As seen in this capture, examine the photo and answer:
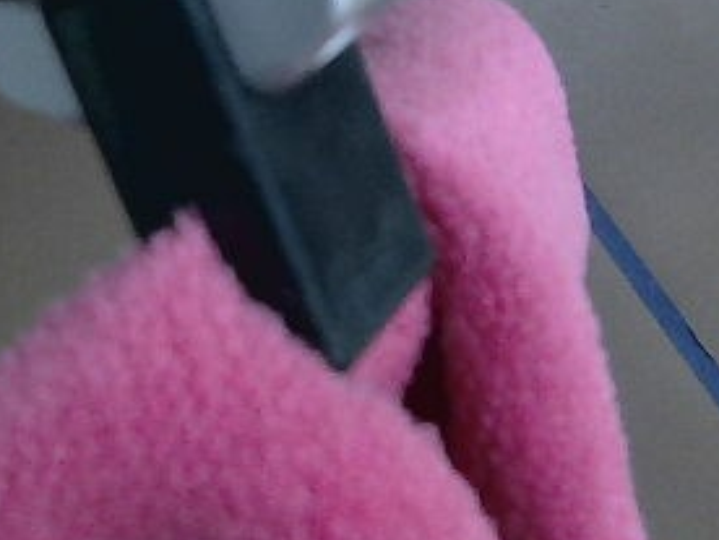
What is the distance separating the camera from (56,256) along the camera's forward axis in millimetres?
511

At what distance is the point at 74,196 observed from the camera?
20.81 inches

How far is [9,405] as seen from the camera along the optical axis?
0.11 m

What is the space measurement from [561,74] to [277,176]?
462 millimetres

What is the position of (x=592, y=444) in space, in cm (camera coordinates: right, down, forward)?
(2.6, 1.9, 13.7)

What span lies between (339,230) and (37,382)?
32 millimetres

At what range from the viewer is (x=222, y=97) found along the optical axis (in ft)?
0.34

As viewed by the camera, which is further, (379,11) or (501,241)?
(501,241)

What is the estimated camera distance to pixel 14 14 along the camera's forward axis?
11.1 cm

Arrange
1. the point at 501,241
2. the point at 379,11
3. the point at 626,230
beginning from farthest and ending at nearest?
the point at 626,230 → the point at 501,241 → the point at 379,11

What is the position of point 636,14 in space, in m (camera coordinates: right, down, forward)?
(0.129, -0.119, 0.570)

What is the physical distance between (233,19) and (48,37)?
2.0 centimetres

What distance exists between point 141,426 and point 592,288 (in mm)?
397

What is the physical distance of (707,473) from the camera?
44.5 cm

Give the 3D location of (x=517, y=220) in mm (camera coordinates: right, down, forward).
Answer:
(17, -5, 132)

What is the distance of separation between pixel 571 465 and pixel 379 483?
0.03 meters

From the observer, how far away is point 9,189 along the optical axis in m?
0.53

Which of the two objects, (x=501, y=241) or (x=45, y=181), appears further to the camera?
(x=45, y=181)

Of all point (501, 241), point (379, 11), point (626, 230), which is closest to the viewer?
point (379, 11)

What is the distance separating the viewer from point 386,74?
0.14 metres

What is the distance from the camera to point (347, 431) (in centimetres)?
11.5

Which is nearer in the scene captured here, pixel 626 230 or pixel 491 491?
pixel 491 491

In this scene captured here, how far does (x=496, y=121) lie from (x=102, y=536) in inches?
2.57
